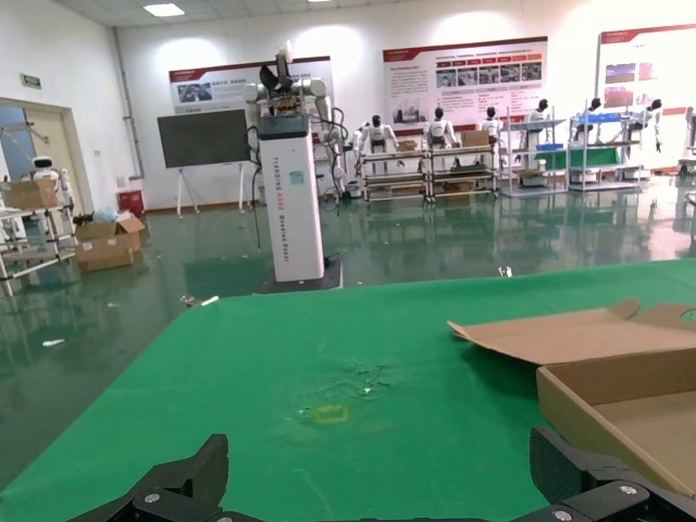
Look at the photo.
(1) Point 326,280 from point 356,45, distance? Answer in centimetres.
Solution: ~469.8 cm
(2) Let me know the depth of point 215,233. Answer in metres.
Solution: ~5.251 m
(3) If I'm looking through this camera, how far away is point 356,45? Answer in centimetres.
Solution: ~634.9 cm
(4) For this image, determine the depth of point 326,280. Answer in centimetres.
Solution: ~306.7 cm
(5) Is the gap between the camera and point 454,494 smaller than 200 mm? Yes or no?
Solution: no
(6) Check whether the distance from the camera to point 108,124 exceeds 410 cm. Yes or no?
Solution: yes
